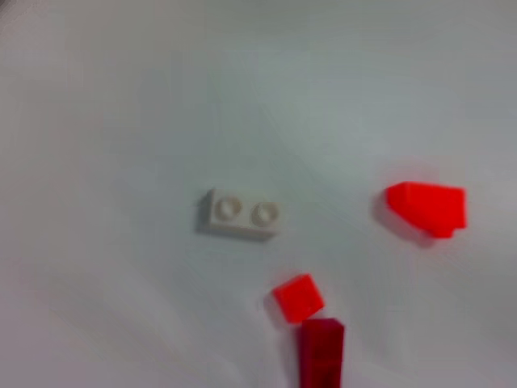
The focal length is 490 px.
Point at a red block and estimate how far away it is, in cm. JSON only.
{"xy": [299, 298], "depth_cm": 20.4}
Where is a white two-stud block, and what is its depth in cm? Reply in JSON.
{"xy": [241, 213], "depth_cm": 20.1}
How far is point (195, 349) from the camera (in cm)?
19.5
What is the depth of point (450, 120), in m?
0.252
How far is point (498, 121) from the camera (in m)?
0.260
